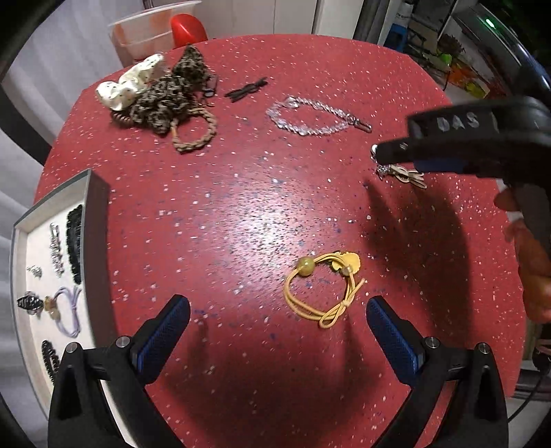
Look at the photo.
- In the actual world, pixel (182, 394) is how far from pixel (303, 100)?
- around 307 millimetres
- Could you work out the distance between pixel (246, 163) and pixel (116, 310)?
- around 173 millimetres
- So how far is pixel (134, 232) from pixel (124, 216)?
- around 22 millimetres
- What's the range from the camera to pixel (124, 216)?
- around 156 millimetres
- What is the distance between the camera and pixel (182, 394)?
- around 119 millimetres
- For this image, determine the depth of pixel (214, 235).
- around 156 millimetres
